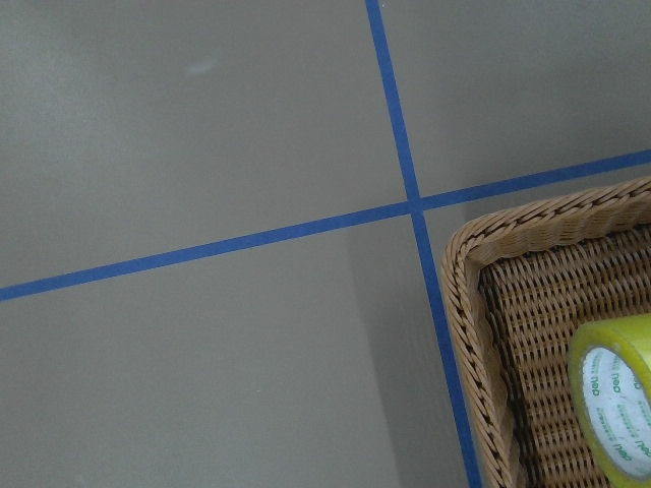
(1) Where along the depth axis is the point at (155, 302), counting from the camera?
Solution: About 14.8 in from the camera.
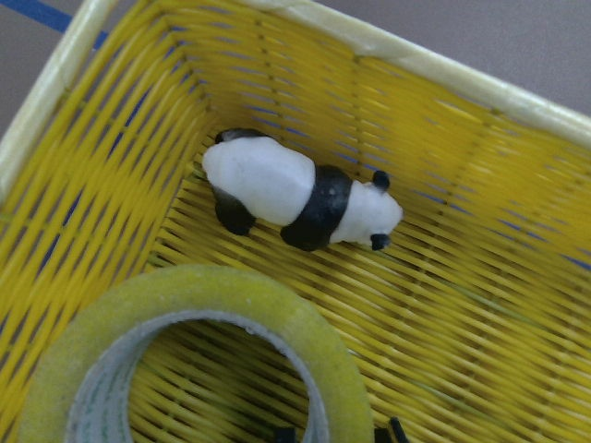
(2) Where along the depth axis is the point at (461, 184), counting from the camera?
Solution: About 7.1 in from the camera.
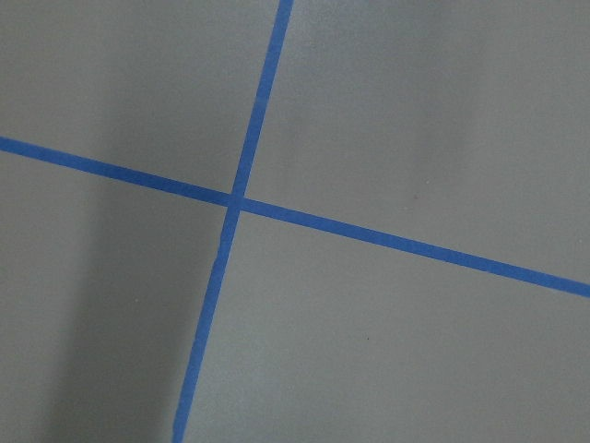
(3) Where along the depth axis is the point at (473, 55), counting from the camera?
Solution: About 13.0 in from the camera.
